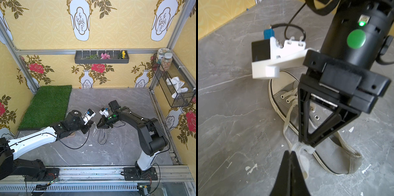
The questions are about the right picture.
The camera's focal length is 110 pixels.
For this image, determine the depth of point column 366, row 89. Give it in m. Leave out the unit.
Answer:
0.086
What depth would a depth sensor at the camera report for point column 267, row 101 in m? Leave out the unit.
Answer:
0.290
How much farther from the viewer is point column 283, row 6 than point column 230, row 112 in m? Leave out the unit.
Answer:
0.226
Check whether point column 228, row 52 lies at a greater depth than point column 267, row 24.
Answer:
no
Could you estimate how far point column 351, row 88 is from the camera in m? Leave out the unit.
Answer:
0.090
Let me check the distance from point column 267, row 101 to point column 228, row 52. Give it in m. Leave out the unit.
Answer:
0.231
